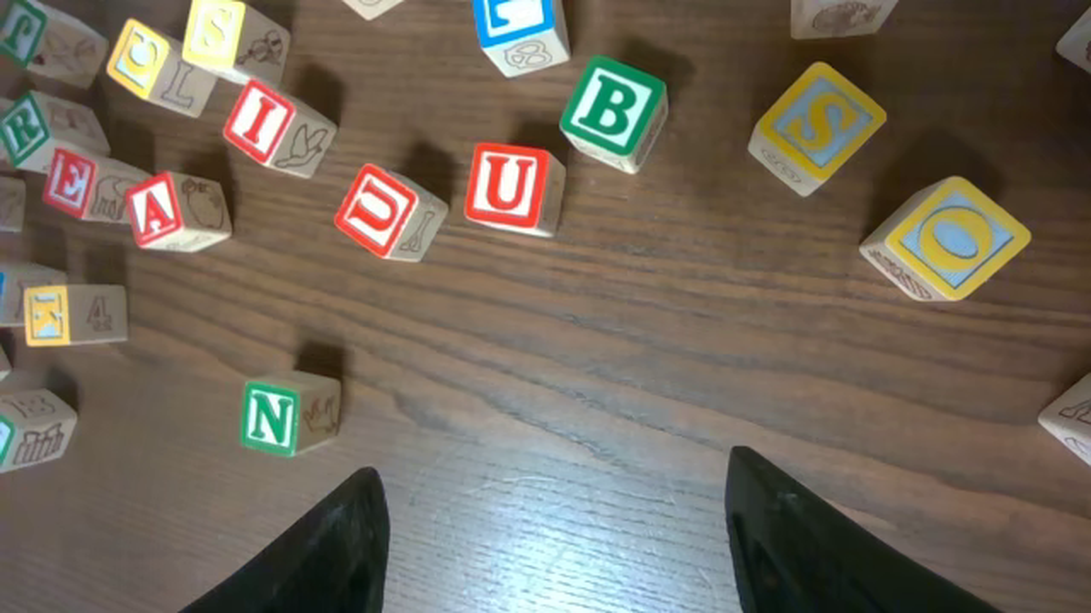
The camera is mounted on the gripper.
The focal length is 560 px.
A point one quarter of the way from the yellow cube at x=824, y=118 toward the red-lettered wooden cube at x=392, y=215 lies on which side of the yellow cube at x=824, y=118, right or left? left
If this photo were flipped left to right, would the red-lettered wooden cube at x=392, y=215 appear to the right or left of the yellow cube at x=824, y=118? right
